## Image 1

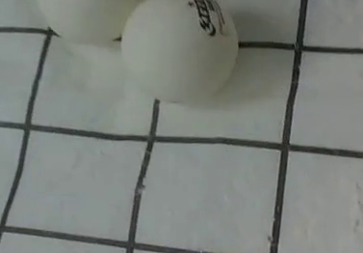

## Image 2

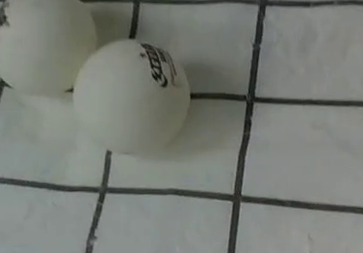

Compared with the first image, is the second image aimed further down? No
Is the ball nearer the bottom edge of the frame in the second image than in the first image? Yes
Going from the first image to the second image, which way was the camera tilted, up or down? Up
